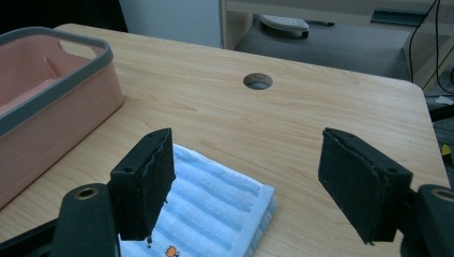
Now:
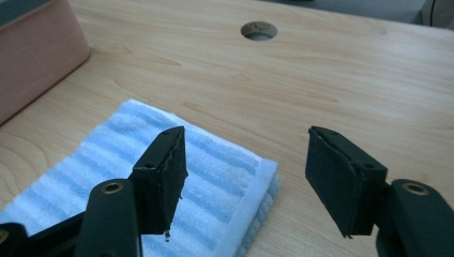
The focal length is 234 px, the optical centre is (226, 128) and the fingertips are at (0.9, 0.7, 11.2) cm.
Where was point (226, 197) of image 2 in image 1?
[237, 213]
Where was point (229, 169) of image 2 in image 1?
[239, 193]
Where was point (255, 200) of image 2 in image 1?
[258, 214]
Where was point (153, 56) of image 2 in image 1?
[174, 102]
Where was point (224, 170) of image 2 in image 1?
[235, 194]
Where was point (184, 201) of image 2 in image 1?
[207, 217]
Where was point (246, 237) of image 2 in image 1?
[253, 241]
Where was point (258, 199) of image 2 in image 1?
[261, 214]
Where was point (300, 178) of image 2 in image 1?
[292, 200]
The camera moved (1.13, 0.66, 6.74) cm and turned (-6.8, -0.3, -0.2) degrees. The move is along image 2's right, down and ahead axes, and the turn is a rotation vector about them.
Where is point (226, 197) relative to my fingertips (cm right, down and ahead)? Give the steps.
In image 1: (237, 213)
Lens distortion: small
Corrected for the turn = (237, 213) rotated by (6.8, 0.3, 0.2) degrees = (238, 183)
Parallax in y = 183 - 197 = -14 px
Pixels from centre = 183 - 128 = 55 px
Depth = (focal length × move down - pixels from centre × move ahead) / parallax = (234 × 0.66 - 55 × 6.74) / (-14) = (154.44 - 370.7) / (-14) = -216.26 / (-14) = 15.4 cm
Right of the camera = (x - centre x) × depth / focal length = (226 - 226) × 15.4 / 234 = 0.0 cm
Down from the camera = (y - centre y) × depth / focal length = (197 - 128) × 15.4 / 234 = 4.5 cm
From the fingertips = (right, down, depth) - fingertips = (0.0, 4.5, 15.4) - (0.9, 0.7, 11.2) = (-0.9, 3.8, 4.2) cm
If I closed now, would that point be between the fingertips? no
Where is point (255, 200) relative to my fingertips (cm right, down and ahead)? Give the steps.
In image 1: (258, 214)
Lens distortion: small
Corrected for the turn = (258, 214) rotated by (6.8, 0.3, 0.2) degrees = (258, 184)
Parallax in y = 184 - 200 = -16 px
Pixels from centre = 184 - 128 = 56 px
Depth = (focal length × move down - pixels from centre × move ahead) / parallax = (234 × 0.66 - 56 × 6.74) / (-16) = (154.44 - 377.44) / (-16) = -223 / (-16) = 13.9 cm
Right of the camera = (x - centre x) × depth / focal length = (255 - 226) × 13.9 / 234 = 1.7 cm
Down from the camera = (y - centre y) × depth / focal length = (200 - 128) × 13.9 / 234 = 4.3 cm
From the fingertips = (right, down, depth) - fingertips = (1.7, 4.3, 13.9) - (0.9, 0.7, 11.2) = (0.8, 3.6, 2.7) cm
If I closed now, would that point be between the fingertips? no
